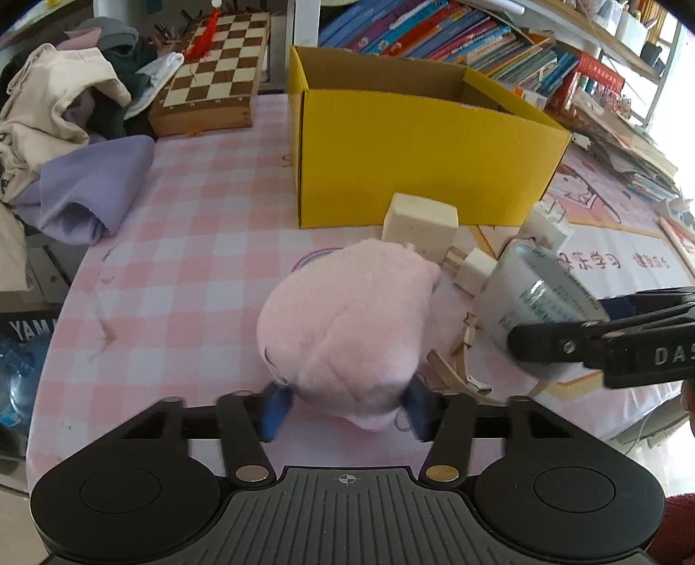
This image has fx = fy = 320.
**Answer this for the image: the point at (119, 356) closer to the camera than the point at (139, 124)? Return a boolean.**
True

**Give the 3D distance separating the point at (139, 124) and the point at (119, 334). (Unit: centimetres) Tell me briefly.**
Best guess: 31 centimeters.

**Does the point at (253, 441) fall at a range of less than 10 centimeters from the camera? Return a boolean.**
True

